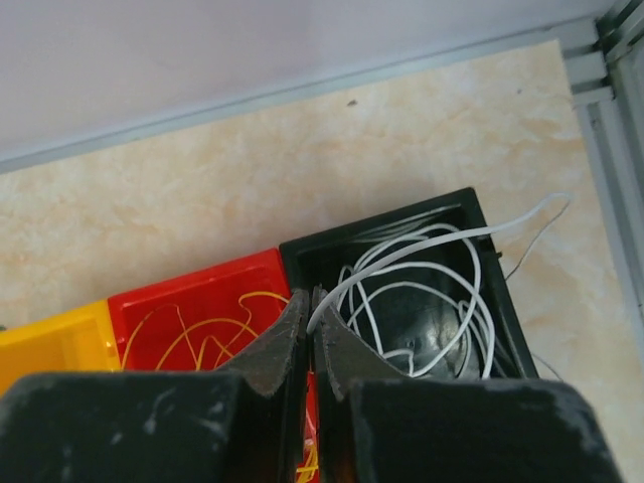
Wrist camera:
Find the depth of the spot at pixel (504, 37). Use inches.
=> 12.2 inches.
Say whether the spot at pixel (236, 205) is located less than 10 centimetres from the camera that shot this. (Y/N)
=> N.
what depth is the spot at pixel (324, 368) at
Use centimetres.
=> 7.8 centimetres.
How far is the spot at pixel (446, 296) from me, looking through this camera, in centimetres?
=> 29.0 centimetres.
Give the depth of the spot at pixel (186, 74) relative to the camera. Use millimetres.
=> 303 millimetres.
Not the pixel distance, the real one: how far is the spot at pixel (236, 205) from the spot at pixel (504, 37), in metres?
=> 0.255 metres.
